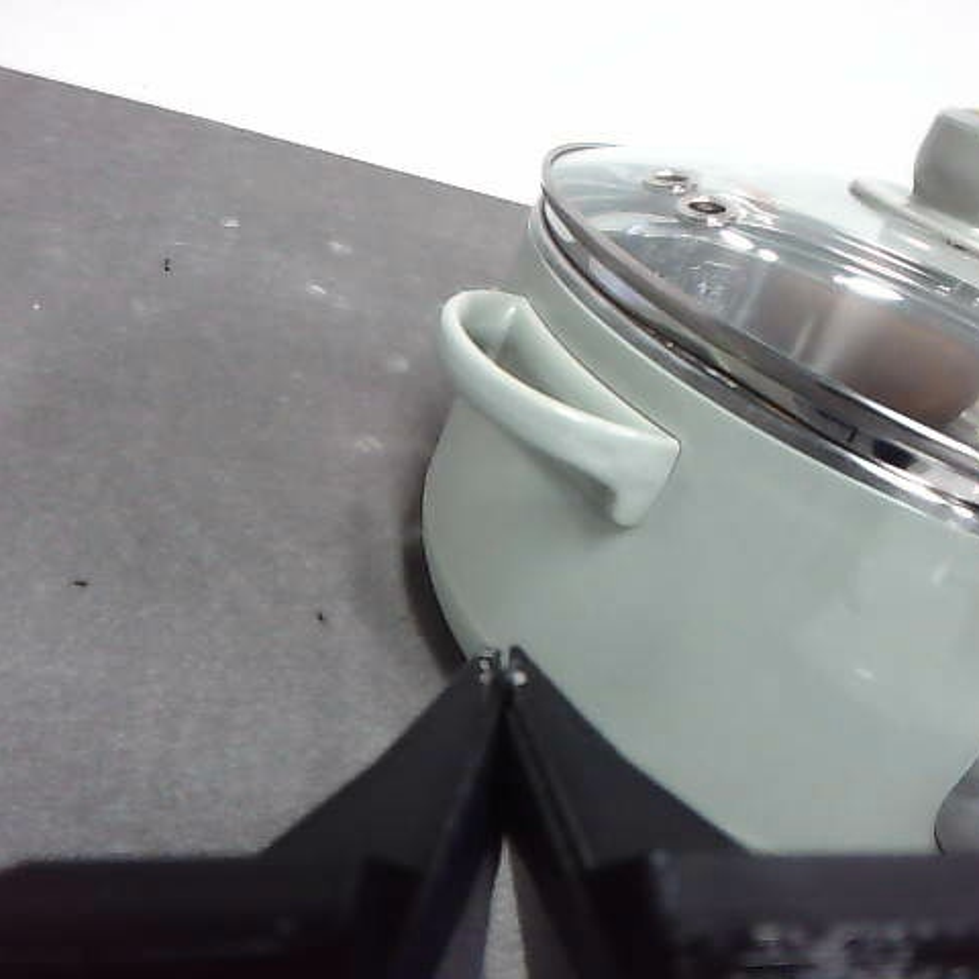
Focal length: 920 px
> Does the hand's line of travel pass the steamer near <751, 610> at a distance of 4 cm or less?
no
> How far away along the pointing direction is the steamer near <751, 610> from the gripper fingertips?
6.8 cm
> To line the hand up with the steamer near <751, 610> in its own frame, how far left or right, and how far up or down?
5.5 cm to the right, 2.5 cm down
